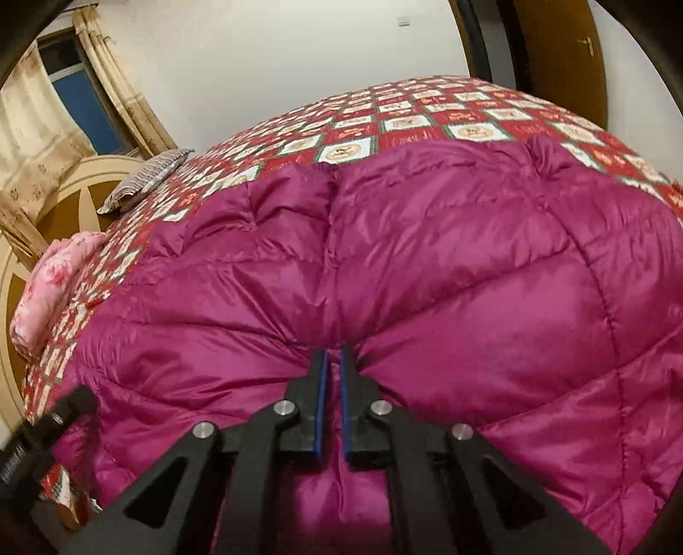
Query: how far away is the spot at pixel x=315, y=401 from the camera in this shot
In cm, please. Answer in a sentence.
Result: The range from the camera to the spot at pixel x=315, y=401 is 8.5 cm.
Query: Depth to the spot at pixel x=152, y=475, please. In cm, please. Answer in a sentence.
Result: The depth of the spot at pixel x=152, y=475 is 4.4 cm.
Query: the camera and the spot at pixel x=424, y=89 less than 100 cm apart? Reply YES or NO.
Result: YES
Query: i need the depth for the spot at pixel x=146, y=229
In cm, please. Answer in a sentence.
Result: The distance between the lens and the spot at pixel x=146, y=229 is 47.4 cm.
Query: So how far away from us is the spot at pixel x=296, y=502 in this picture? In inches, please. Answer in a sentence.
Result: Relative to the camera, the spot at pixel x=296, y=502 sits at a depth of 2.6 in.
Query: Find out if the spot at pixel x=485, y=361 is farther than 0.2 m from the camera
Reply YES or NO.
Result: NO
